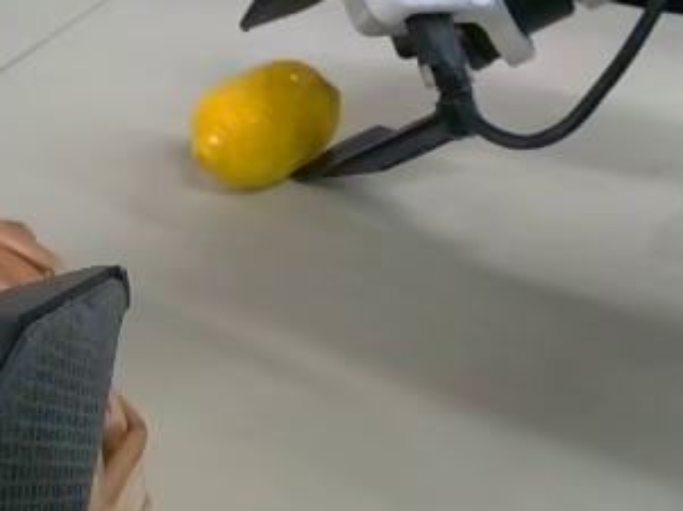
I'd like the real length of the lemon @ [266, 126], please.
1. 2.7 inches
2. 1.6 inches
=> 1. 2.7 inches
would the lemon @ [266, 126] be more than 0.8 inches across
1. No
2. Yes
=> 2. Yes
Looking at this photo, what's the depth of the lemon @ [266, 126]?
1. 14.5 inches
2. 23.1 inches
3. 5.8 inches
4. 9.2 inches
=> 1. 14.5 inches
